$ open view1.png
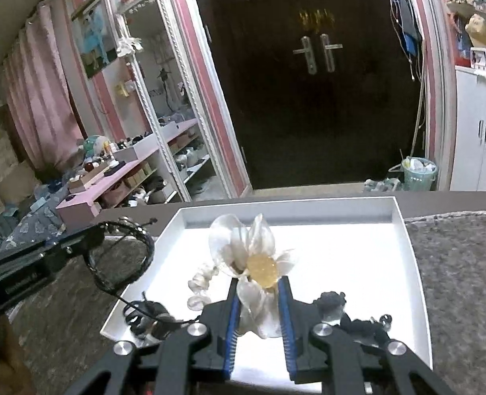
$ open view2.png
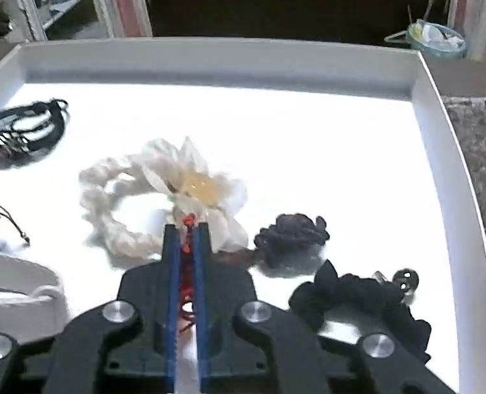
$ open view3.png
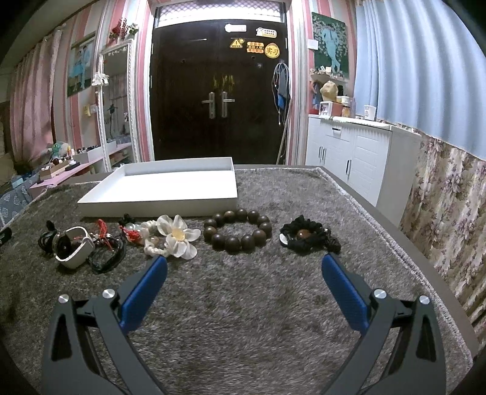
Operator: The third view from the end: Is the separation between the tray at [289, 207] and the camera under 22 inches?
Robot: yes
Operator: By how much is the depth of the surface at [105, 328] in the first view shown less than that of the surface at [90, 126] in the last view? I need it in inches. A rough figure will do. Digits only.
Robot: 43
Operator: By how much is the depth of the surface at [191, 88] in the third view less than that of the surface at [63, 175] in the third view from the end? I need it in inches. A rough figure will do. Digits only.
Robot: 27
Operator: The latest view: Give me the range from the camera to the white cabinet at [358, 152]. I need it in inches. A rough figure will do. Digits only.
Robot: 36
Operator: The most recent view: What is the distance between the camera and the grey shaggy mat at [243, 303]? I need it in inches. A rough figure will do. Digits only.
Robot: 6
